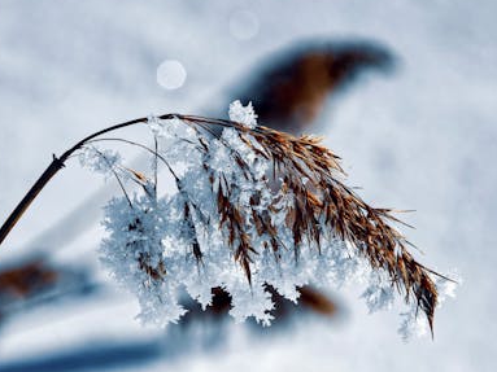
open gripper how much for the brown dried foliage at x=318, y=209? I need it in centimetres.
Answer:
Close to 6.8 cm.
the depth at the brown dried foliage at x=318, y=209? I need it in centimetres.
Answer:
That's 35.2 cm.
